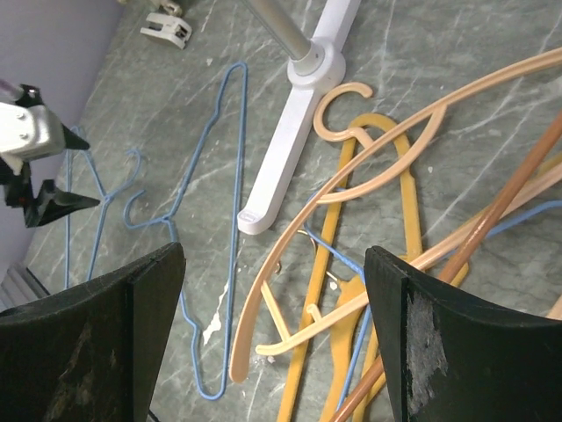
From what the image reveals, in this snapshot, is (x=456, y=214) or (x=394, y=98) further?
(x=394, y=98)

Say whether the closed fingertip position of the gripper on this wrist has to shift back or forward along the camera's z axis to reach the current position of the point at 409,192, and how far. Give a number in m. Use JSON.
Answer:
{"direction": "forward", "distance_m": 0.137}

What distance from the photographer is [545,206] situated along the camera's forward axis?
0.790 ft

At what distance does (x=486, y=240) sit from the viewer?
0.840 ft

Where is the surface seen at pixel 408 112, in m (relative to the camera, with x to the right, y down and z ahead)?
(0.110, -0.087, 0.312)

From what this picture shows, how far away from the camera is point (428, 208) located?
0.284 meters

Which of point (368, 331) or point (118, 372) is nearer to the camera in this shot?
point (118, 372)

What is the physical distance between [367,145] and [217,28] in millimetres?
328

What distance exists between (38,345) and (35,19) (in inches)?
30.03

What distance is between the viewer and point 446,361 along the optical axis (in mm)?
74

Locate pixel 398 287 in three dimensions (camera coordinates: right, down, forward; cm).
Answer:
(3.4, 2.4, 10.5)

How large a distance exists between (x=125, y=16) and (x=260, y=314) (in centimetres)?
65.3

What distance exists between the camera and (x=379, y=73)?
0.337 meters

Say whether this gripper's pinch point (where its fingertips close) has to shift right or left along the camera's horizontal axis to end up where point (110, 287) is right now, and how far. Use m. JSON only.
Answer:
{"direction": "left", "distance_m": 0.045}

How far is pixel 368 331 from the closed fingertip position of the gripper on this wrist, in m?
0.175

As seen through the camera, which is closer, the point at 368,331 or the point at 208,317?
the point at 368,331

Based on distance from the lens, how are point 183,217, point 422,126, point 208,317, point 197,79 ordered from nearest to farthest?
point 422,126 < point 208,317 < point 183,217 < point 197,79

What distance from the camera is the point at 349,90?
13.57 inches

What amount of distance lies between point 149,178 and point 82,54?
372 mm

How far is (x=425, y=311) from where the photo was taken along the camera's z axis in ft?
0.278

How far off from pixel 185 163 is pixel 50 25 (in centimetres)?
43.3

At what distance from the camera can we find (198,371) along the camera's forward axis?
37.2cm

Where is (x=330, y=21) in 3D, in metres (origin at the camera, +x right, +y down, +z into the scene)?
(0.045, -0.196, 0.360)

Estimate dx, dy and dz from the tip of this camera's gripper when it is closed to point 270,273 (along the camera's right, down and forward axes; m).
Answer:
(-0.013, 0.044, 0.175)

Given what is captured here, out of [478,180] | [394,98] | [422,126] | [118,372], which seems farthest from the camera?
[394,98]

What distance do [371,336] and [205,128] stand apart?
0.325 m

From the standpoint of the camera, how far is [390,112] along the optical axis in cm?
32.2
